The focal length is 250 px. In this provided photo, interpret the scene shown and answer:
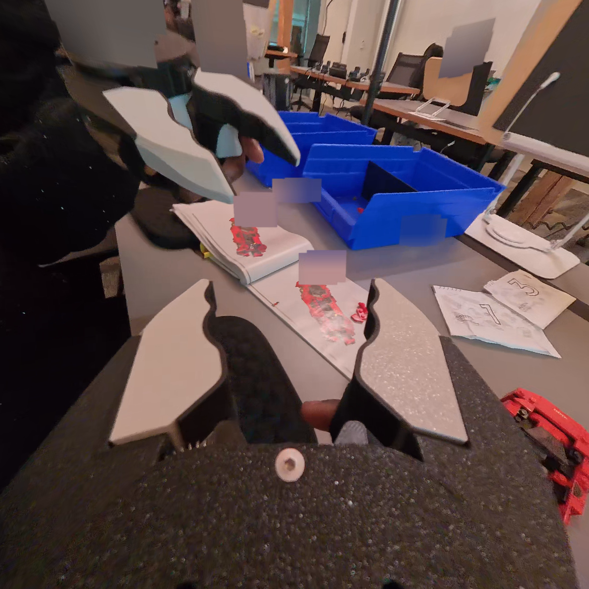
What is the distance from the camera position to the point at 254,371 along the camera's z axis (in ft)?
0.739

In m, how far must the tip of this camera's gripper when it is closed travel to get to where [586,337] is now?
0.450

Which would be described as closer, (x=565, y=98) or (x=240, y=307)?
(x=240, y=307)

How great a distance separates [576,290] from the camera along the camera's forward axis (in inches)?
16.26

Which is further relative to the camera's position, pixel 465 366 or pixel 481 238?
pixel 481 238

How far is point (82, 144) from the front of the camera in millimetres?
201

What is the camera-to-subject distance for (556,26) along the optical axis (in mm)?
388

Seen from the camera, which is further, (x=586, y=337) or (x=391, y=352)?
(x=586, y=337)

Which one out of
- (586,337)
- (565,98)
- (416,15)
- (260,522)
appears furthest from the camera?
(416,15)

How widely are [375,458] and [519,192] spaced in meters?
2.226

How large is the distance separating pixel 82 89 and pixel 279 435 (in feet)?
0.816

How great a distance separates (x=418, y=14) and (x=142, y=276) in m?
6.380

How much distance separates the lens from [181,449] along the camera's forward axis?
2.52 inches

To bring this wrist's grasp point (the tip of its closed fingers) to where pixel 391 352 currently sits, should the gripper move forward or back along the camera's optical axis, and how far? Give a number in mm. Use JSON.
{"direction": "back", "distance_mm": 63}

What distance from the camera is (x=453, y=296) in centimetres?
35.8

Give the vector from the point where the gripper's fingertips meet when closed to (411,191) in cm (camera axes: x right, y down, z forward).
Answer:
(20.7, -17.2, 29.0)

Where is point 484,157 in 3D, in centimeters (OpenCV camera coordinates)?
(102.8, -73.9, 133.6)

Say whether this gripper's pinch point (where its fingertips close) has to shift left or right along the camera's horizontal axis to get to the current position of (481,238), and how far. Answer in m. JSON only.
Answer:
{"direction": "right", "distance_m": 0.376}

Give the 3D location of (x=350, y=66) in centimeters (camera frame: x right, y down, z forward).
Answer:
(111.2, -449.9, 488.1)

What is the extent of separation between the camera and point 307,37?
435.0 centimetres

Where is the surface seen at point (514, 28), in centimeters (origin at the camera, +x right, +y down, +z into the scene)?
(292.9, -353.2, 328.3)

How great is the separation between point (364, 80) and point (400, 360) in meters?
2.961

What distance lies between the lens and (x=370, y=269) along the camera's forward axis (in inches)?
15.14

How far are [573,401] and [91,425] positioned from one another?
414 millimetres

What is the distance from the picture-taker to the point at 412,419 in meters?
0.062

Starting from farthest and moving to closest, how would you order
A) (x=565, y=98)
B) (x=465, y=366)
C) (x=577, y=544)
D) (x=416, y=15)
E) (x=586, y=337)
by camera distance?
(x=416, y=15), (x=565, y=98), (x=586, y=337), (x=577, y=544), (x=465, y=366)

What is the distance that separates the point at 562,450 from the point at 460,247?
35.7cm
